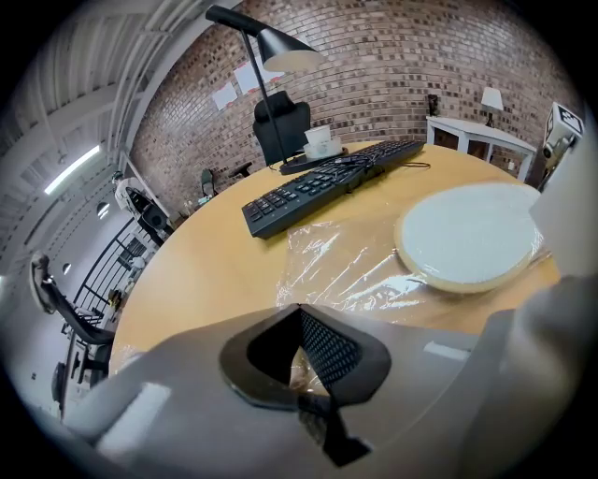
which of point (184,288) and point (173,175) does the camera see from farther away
point (173,175)
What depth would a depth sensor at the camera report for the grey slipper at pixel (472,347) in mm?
I can't answer that: there isn't a grey slipper in the photo.
